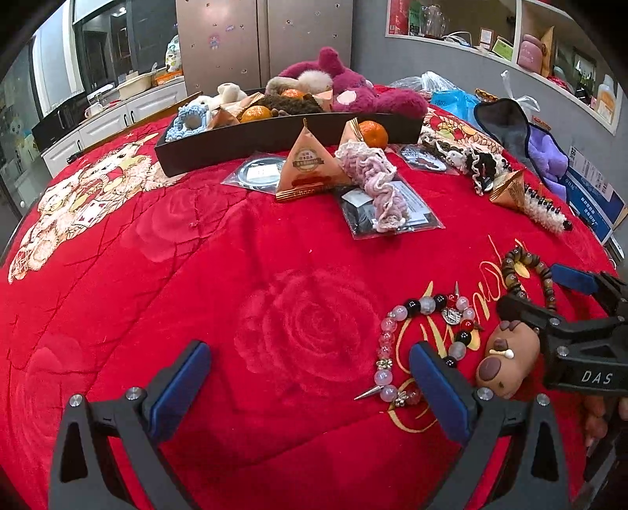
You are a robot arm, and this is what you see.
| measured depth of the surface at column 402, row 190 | 7.2 inches. |
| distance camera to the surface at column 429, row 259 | 5.5 inches. |
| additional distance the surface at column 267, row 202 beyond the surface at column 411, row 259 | 1.4 inches. |
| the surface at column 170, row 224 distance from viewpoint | 6.4 inches. |
